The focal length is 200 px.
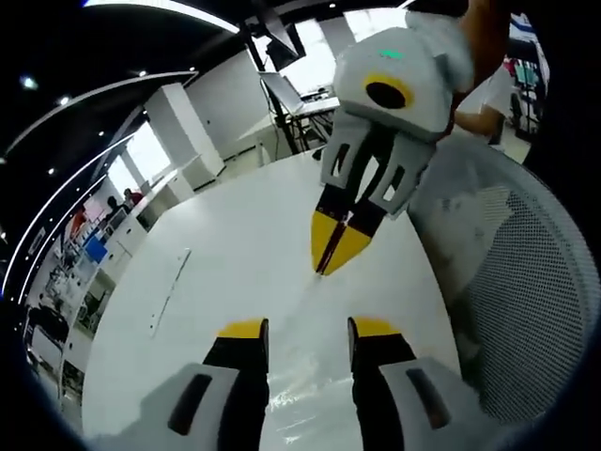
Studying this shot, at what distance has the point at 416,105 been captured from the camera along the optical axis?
0.278ft

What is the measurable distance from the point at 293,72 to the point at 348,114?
4.75 meters

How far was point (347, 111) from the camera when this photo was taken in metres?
0.14

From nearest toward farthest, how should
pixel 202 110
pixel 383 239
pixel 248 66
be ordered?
pixel 383 239, pixel 248 66, pixel 202 110

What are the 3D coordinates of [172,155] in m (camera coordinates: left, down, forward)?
(3.211, -1.704, 3.742)

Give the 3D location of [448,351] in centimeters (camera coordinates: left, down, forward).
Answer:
(-16.7, 14.7, 15.3)

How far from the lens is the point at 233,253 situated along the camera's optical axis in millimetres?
449

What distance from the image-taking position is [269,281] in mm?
345

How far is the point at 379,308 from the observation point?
238mm

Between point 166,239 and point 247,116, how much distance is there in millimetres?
4549

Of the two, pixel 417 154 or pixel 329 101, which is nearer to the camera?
pixel 417 154

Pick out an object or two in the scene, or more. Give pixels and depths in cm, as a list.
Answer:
- broad white tabletop (235, 254): 44.1 cm

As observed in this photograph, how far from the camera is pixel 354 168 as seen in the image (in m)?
0.15

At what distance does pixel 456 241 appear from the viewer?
230 mm

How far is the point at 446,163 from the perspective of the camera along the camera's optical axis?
0.24 m

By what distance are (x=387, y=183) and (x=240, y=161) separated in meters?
4.82

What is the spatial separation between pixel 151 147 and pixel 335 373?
6383 mm

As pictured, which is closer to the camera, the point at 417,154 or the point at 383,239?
the point at 417,154
